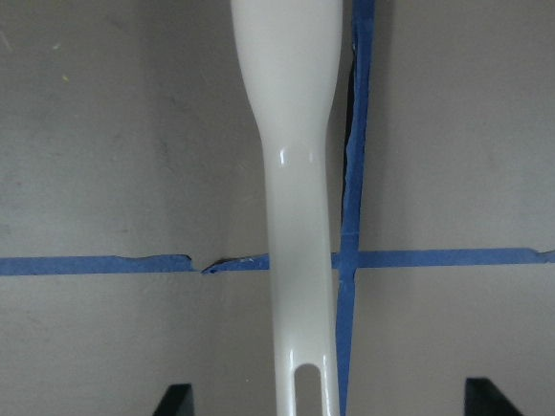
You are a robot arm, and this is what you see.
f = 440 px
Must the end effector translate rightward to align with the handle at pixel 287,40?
No.

